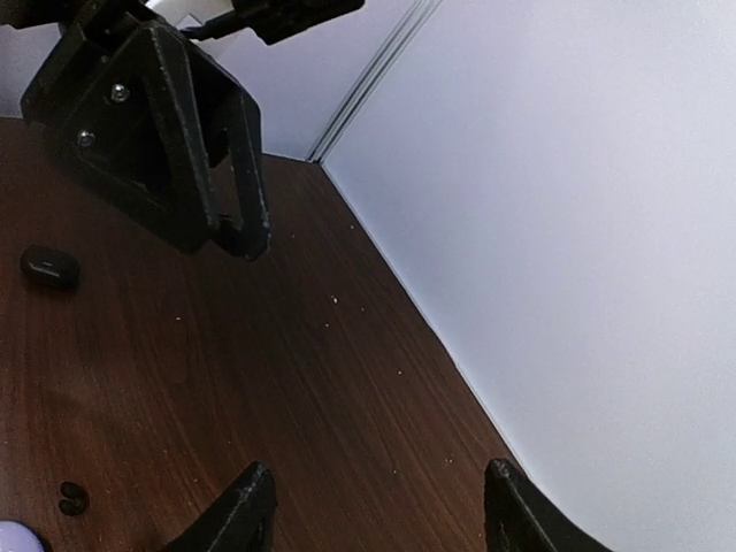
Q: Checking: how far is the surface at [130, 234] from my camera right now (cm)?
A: around 40.3 cm
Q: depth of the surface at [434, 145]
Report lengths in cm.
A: around 68.2 cm
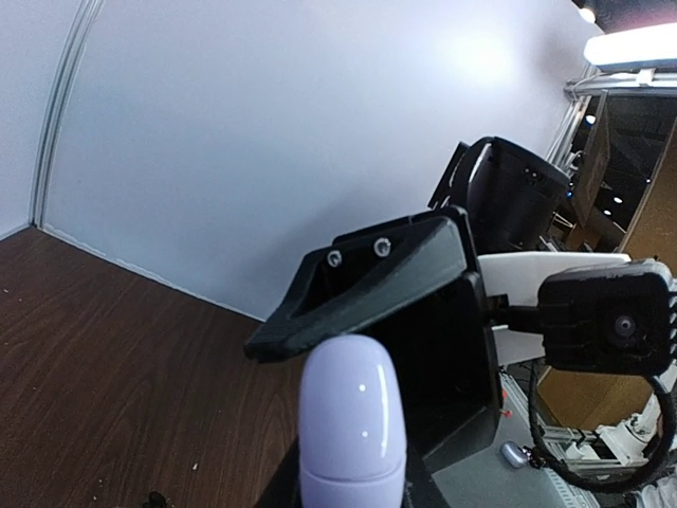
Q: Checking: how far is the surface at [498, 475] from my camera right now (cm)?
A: around 51.6 cm
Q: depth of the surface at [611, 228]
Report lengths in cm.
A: around 350.0 cm
